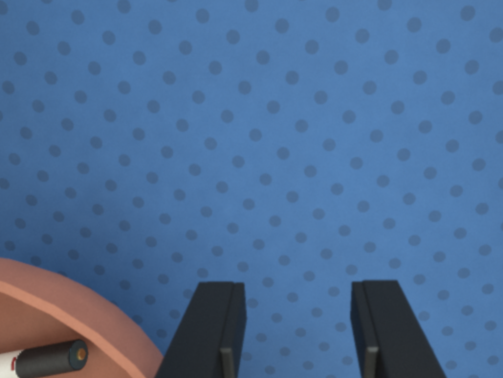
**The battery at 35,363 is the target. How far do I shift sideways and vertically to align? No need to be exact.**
left by 9 centimetres, down by 5 centimetres

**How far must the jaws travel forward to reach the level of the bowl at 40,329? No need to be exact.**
4 centimetres

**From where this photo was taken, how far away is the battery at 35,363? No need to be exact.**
14 centimetres

